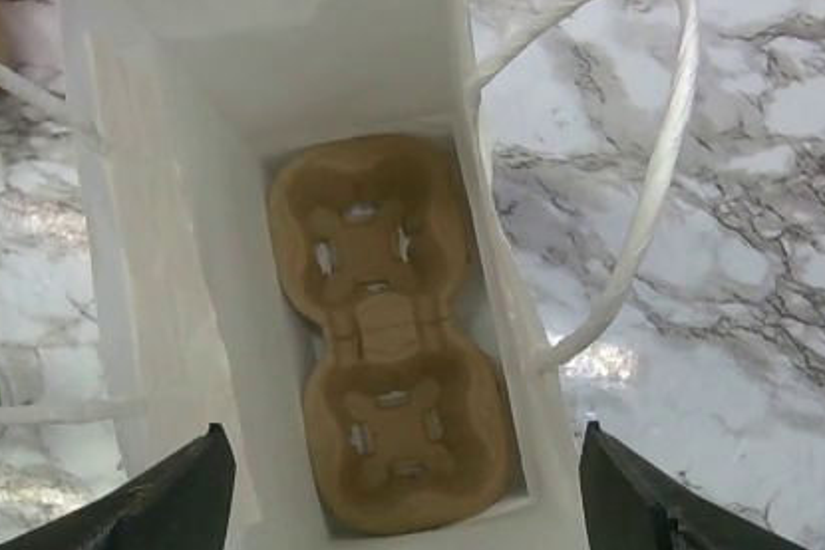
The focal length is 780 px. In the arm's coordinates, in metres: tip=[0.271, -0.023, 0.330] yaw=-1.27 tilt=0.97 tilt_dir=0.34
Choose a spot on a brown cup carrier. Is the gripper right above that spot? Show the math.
Brown cup carrier: at (406, 423)
Where the gripper would land: (456, 431)
Error right in the picture: about -0.028 m
Error up in the picture: about 0.004 m
Picture right, in the arm's axes = (cos(yaw), sin(yaw)) = (cos(-1.27), sin(-1.27)) = (0.296, -0.955)
Picture up, in the arm's axes = (-sin(yaw), cos(yaw)) = (0.955, 0.296)
Move = error right * picture right + error up * picture up = -0.028 * (0.296, -0.955) + 0.004 * (0.955, 0.296) = (-0.004, 0.028) m
Target = tip + move = (0.271, -0.023) + (-0.004, 0.028) = (0.267, 0.005) m
Length of the move = sqrt((-0.004)^2 + 0.028^2) = 0.028 m
Lined up (within 0.02 m)? 0.028 >= 0.02, so no
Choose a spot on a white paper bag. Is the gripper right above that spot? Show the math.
White paper bag: at (257, 24)
Where the gripper would land: (456, 431)
Error right in the picture: about -0.063 m
Error up in the picture: about 0.148 m
Picture right, in the arm's axes = (cos(yaw), sin(yaw)) = (cos(-1.27), sin(-1.27)) = (0.296, -0.955)
Picture up, in the arm's axes = (-sin(yaw), cos(yaw)) = (0.955, 0.296)
Move = error right * picture right + error up * picture up = -0.063 * (0.296, -0.955) + 0.148 * (0.955, 0.296) = (0.123, 0.104) m
Target = tip + move = (0.271, -0.023) + (0.123, 0.104) = (0.394, 0.081) m
Length of the move = sqrt(0.123^2 + 0.104^2) = 0.161 m
Lined up (within 0.02 m)? 0.161 >= 0.02, so no
